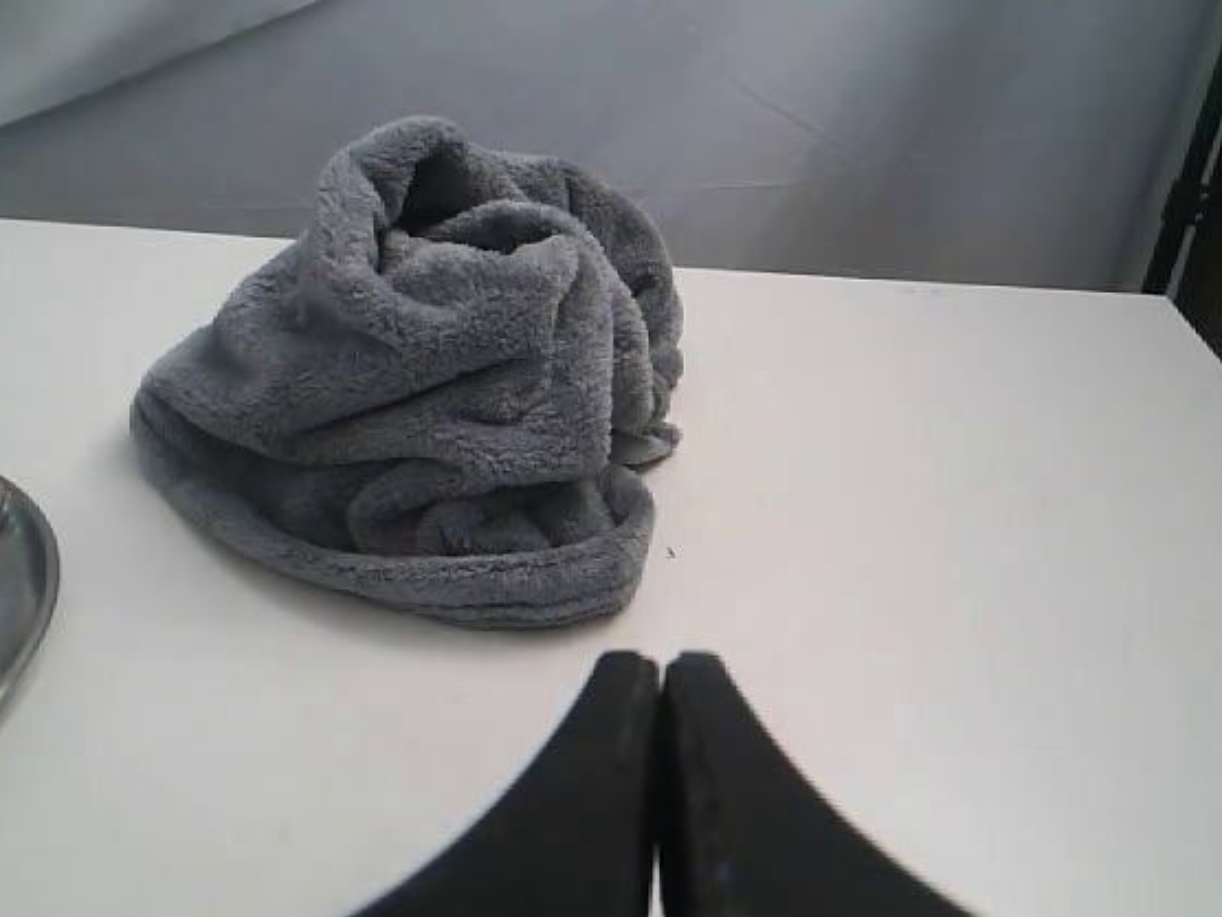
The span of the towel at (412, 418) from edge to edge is 0.20 m.
